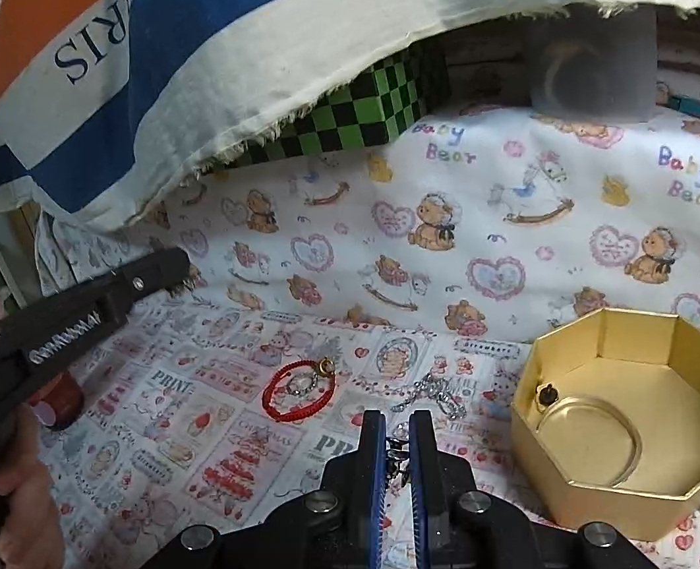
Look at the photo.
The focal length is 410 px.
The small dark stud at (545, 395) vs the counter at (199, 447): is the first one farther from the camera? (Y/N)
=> N.
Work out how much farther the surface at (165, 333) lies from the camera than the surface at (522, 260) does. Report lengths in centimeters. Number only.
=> 15.3
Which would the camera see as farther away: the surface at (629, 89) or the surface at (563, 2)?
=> surface at (629, 89)
